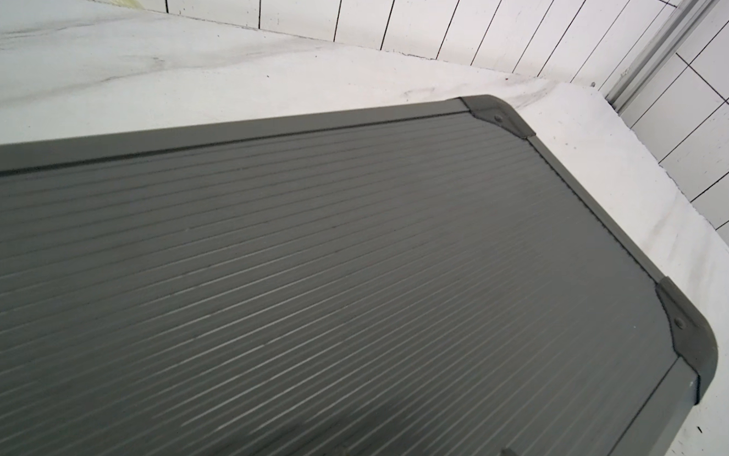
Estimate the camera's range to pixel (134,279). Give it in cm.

Approximately 12.8 centimeters.

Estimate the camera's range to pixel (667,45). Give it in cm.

Approximately 55.6 centimeters.

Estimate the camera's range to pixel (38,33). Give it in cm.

Approximately 30.0 centimeters.

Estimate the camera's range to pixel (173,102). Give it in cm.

Approximately 29.8 centimeters.

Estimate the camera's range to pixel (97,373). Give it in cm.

Approximately 11.9 centimeters.

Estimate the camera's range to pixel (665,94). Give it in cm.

Approximately 56.6 centimeters.

